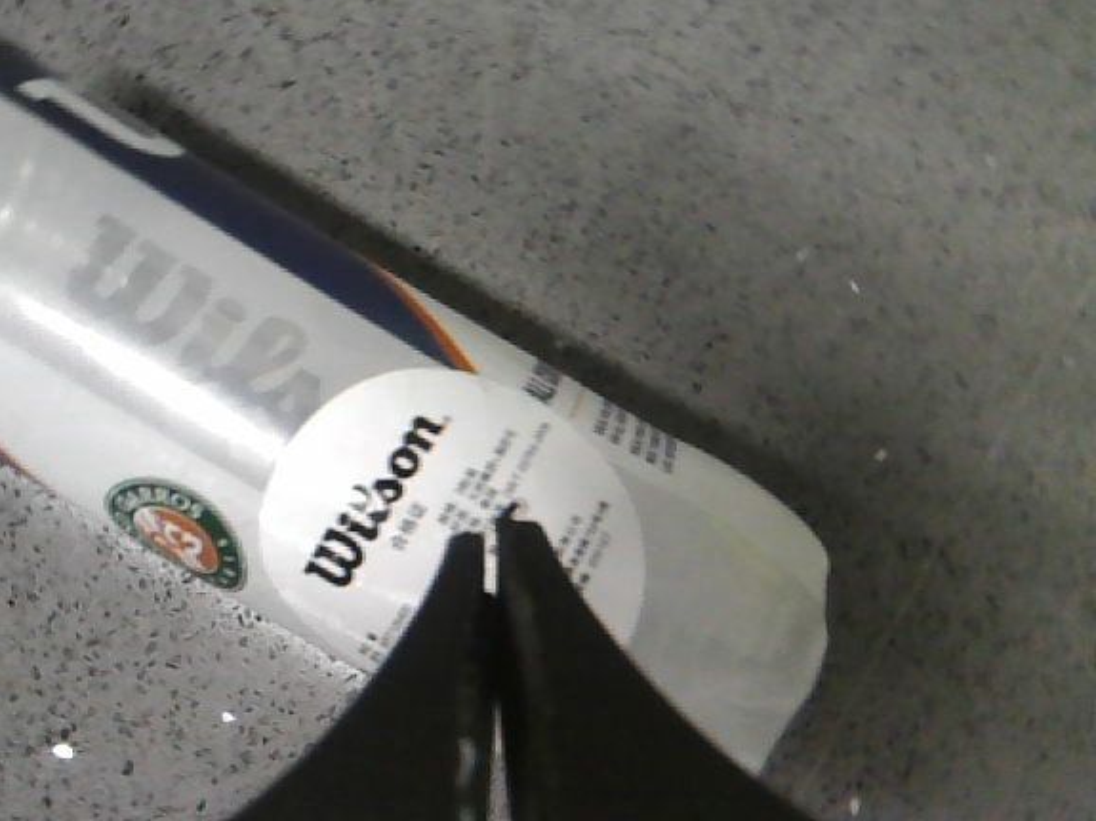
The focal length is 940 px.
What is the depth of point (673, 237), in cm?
24.2
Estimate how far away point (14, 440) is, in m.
0.175
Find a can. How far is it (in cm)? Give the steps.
Position in the image: (239, 393)
Endpoints: (218, 585), (398, 280)
Apparent span = √((398 − 218)² + (585 − 280)²) = 354 px
True span ≈ 6.8 cm
Depth = focal length × true span / apparent span = 940 × 6.8 / 354 = 18.1 cm
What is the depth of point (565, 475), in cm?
17.2
